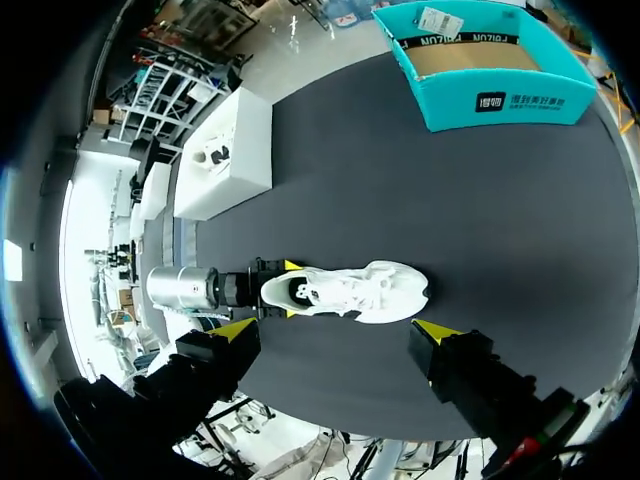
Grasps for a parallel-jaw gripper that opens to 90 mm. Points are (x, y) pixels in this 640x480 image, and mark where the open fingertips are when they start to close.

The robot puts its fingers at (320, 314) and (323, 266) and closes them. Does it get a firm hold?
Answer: Yes

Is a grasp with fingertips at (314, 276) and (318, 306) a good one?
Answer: No

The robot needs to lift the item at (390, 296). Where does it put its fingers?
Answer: [[343, 266], [343, 318]]

